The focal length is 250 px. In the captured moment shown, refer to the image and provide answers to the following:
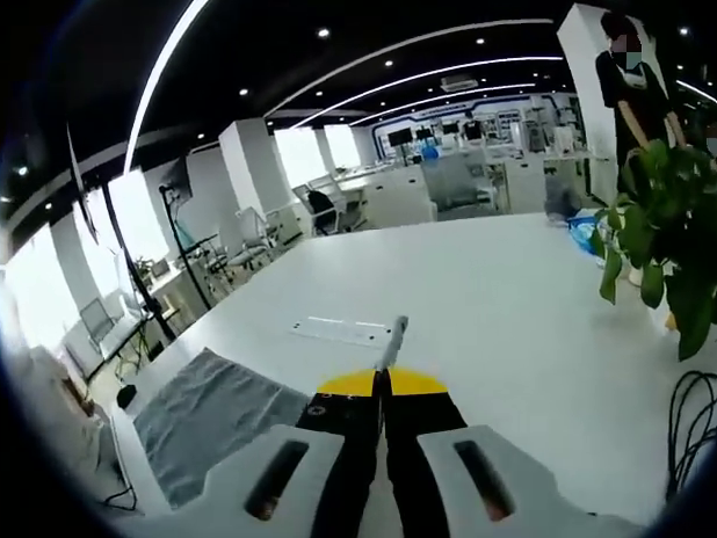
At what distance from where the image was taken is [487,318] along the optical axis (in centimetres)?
37.5

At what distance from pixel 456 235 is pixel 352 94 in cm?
552.5

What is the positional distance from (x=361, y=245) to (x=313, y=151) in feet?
19.22

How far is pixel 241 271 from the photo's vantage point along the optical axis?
3273 mm

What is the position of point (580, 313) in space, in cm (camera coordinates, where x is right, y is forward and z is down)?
(36.8, 27.8, 8.1)

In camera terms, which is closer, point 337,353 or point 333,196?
point 337,353

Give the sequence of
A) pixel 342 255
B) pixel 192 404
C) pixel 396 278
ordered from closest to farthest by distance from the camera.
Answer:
pixel 192 404, pixel 396 278, pixel 342 255

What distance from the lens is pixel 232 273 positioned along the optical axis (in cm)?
317.7

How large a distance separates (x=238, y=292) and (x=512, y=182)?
7.919 ft

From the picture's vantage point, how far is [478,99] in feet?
15.42

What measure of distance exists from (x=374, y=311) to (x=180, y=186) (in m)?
1.88

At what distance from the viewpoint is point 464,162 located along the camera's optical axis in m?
1.99

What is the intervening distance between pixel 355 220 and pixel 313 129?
454.5 cm

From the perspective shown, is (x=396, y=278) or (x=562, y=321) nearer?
(x=562, y=321)

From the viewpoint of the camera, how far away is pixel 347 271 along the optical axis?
73.0 cm

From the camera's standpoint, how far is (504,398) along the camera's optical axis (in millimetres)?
237

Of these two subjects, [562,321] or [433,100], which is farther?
[433,100]

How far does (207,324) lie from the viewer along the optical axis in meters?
0.70

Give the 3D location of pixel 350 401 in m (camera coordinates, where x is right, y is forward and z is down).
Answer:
(-0.004, 0.082, 0.050)

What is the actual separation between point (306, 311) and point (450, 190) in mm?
1889

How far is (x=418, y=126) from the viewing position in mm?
5270

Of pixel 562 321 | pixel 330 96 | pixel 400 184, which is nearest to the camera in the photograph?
pixel 562 321

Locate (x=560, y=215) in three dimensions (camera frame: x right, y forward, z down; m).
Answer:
(0.591, 0.524, -0.153)
